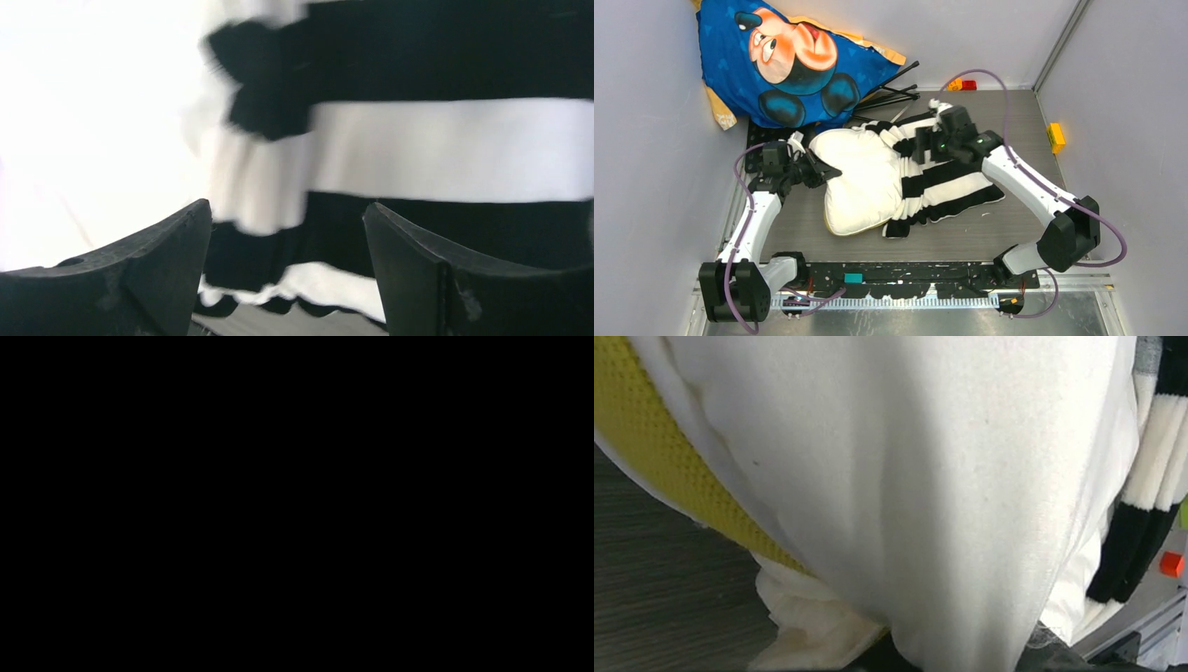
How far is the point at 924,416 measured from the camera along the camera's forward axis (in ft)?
0.262

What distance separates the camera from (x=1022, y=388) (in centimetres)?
8.4

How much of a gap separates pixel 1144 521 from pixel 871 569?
26.0 centimetres

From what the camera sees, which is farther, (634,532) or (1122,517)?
(1122,517)

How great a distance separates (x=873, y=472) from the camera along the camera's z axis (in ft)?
0.279

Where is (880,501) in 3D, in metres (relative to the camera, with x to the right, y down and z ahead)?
(-0.001, 0.000, 0.085)

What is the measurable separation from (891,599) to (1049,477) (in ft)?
0.105

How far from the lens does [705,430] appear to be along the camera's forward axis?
0.319ft

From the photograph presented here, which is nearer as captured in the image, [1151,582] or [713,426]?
[713,426]

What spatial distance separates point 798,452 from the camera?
8.8 cm

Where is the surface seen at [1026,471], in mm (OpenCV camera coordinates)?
(21, -5, 83)

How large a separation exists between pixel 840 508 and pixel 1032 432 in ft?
0.108

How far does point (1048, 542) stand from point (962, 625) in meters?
0.019

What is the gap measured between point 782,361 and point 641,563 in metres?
0.188

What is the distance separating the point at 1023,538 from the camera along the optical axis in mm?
82

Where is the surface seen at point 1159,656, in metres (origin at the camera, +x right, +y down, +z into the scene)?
(0.428, 0.245, 0.802)

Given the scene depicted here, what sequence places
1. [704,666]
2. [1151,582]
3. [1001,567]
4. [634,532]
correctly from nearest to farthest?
1. [1001,567]
2. [634,532]
3. [704,666]
4. [1151,582]

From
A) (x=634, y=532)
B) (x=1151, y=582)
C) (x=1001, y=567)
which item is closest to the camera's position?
(x=1001, y=567)

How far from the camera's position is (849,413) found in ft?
0.277

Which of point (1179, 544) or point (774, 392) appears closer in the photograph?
point (774, 392)

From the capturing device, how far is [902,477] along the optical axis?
83 mm

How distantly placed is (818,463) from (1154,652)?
2.752 feet

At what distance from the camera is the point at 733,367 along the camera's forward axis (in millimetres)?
87
